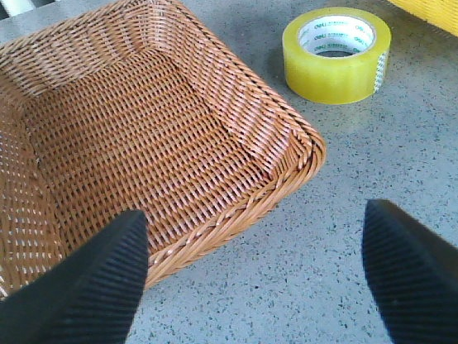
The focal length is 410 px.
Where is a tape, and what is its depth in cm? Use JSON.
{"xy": [353, 33], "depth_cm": 44.0}
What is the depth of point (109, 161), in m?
0.373
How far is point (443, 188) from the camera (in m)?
0.334
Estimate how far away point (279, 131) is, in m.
0.326
